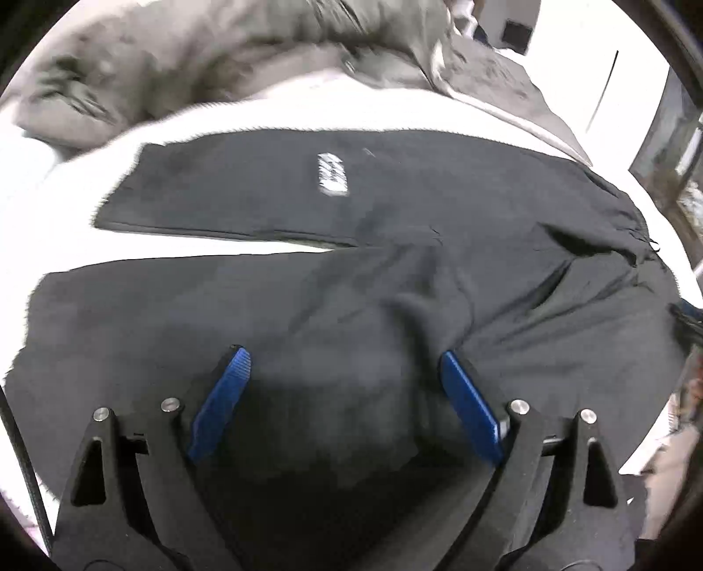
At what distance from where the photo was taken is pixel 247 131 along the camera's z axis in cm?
26.8

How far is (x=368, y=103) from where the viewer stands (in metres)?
0.402

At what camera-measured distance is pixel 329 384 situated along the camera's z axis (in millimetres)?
129

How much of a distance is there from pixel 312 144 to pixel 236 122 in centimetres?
16.2

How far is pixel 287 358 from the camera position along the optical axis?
13.7 cm

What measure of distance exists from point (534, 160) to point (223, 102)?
0.522 m

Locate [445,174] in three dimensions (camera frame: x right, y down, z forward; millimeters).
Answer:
(108, -110, 254)

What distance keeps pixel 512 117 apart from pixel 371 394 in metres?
0.649

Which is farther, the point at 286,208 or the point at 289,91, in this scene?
the point at 289,91

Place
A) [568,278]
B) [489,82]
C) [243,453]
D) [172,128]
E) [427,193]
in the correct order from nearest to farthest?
[243,453]
[568,278]
[427,193]
[172,128]
[489,82]

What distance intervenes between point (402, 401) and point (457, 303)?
0.229ft

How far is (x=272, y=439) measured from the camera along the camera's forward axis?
10.9cm

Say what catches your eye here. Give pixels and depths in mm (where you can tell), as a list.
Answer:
- white bed [197, 247]: 177 mm
- rumpled grey duvet [175, 66]
- white logo [332, 174]: 236 mm

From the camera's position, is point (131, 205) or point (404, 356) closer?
point (404, 356)

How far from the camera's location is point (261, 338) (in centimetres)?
14.2

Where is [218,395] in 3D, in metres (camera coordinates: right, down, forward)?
(-0.041, 0.038, 0.075)

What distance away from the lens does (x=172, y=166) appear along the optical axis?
0.225m

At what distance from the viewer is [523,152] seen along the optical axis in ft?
1.019
